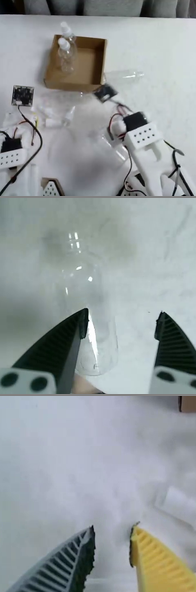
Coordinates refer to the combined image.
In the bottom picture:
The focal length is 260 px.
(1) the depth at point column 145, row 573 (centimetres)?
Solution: Around 10.7 centimetres.
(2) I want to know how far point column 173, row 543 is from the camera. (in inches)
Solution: Roughly 6.1 inches from the viewpoint.
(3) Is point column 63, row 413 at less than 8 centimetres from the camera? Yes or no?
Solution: No
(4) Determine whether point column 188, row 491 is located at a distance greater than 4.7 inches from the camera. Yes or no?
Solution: Yes
